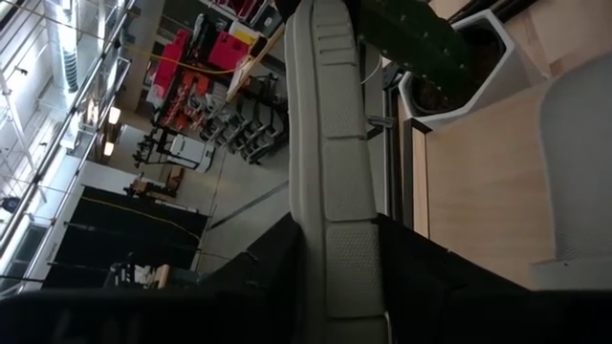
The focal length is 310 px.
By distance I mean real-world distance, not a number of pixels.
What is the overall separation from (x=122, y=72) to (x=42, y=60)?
3.214ft

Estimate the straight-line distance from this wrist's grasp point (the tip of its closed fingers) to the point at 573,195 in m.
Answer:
0.175

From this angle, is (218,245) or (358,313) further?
(218,245)

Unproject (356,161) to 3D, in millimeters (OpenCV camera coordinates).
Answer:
(15, -4, 93)

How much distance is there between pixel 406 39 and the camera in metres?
0.304

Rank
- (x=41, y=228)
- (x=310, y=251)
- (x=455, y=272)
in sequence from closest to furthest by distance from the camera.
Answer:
(x=455, y=272) < (x=310, y=251) < (x=41, y=228)

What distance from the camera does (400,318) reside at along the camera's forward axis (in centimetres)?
8.1

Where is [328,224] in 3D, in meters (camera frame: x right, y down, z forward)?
(0.006, 0.014, 0.089)

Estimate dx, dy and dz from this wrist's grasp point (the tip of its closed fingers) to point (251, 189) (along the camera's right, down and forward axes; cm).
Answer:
(-70.0, 16.5, 371.4)

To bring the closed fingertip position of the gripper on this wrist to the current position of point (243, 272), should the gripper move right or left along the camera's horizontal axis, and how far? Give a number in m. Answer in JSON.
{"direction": "left", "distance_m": 0.023}

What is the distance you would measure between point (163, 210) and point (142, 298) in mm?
4923

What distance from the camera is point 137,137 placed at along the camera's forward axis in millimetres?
4989

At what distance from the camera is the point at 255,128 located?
10.794 feet

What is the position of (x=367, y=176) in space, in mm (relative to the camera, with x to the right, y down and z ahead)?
(18, 0, 92)

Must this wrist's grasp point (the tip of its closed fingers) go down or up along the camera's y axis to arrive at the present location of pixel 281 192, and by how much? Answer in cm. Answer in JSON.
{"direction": "down", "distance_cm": 15.9}

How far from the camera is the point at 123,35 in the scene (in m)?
4.765

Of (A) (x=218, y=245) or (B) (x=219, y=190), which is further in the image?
(B) (x=219, y=190)

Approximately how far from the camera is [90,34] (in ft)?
15.113

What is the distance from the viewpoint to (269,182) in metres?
3.439

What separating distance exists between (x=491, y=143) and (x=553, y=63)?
229 mm

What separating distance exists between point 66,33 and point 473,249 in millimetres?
5896

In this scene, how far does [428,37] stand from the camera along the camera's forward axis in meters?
0.309

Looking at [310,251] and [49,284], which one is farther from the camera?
[49,284]

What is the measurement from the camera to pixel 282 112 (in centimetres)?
336.5

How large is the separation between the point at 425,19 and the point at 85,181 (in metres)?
5.461

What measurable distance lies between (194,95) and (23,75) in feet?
9.829

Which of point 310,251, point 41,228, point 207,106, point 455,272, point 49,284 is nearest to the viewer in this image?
point 455,272
